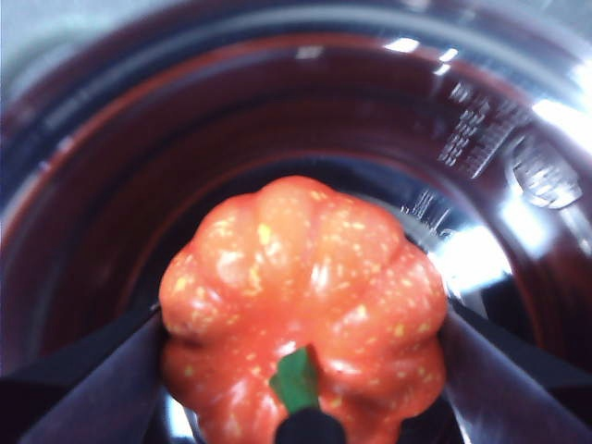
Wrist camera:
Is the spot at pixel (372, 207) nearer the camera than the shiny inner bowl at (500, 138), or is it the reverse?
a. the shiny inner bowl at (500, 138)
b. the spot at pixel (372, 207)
b. the spot at pixel (372, 207)
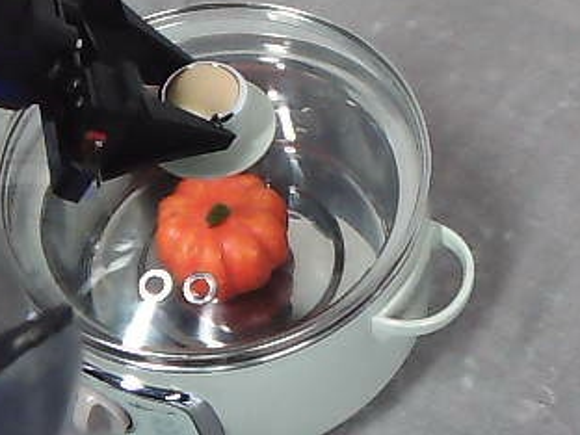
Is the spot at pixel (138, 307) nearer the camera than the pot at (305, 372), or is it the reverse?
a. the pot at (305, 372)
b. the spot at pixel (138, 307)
a. the pot at (305, 372)
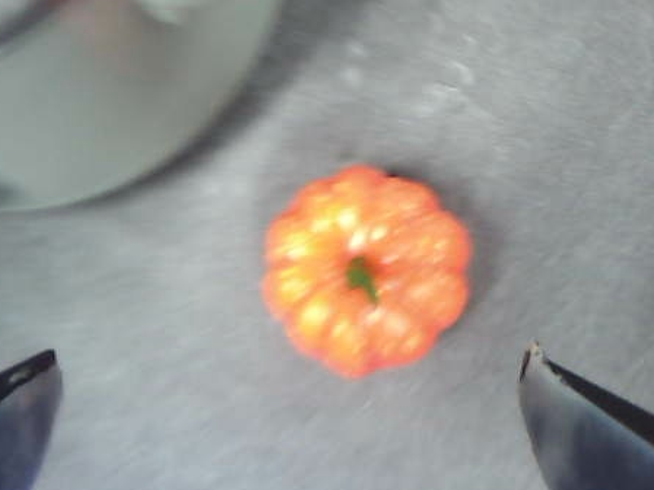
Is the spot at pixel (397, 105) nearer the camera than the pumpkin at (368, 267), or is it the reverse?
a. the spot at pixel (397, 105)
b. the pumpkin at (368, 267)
b. the pumpkin at (368, 267)
